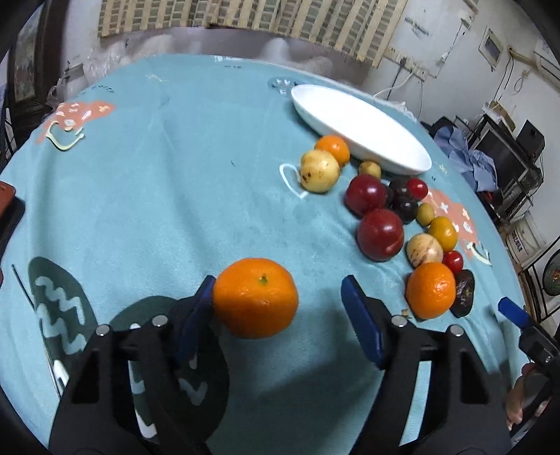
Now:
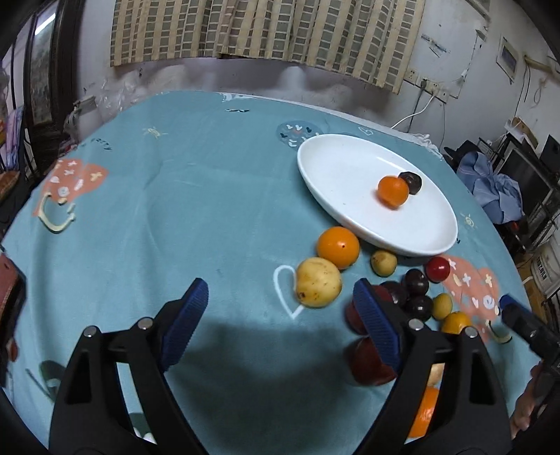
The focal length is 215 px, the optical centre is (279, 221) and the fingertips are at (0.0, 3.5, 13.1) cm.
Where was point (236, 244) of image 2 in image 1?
[244, 147]
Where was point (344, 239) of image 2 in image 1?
[338, 143]
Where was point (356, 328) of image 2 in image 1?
[357, 211]
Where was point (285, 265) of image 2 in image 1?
[288, 164]
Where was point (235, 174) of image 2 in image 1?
[237, 105]
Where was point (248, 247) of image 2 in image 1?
[256, 150]
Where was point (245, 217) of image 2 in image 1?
[250, 132]
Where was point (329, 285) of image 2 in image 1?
[330, 166]
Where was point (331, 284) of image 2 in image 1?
[332, 166]
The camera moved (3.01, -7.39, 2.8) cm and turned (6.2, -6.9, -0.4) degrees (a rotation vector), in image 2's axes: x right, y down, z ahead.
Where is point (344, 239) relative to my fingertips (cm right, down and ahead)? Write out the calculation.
Same point in image 1: (338, 143)
Lens distortion: too large to triangulate
Estimated depth ≈ 17.8 cm
Right of the camera = (x - centre x) * depth / focal length = (344 - 279) * 17.8 / 215 = 5.4 cm
Down from the camera = (y - centre y) * depth / focal length = (239 - 221) * 17.8 / 215 = 1.5 cm
From the fingertips = (right, down, depth) - fingertips = (5.4, 1.5, 17.8) - (0.0, 3.5, 13.1) = (5.4, -2.0, 4.7) cm
If I closed now, would that point be between the fingertips? no
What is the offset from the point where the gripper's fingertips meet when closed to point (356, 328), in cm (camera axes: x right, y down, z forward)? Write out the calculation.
Same point in image 1: (357, 211)
Lens distortion: too large to triangulate
Estimated depth ≈ 14.8 cm
Right of the camera ≈ 6.1 cm
Down from the camera ≈ 8.5 cm
From the fingertips = (right, down, depth) - fingertips = (6.1, 8.5, 14.8) - (0.0, 3.5, 13.1) = (6.1, 5.0, 1.7) cm
If I closed now, would that point be between the fingertips? no
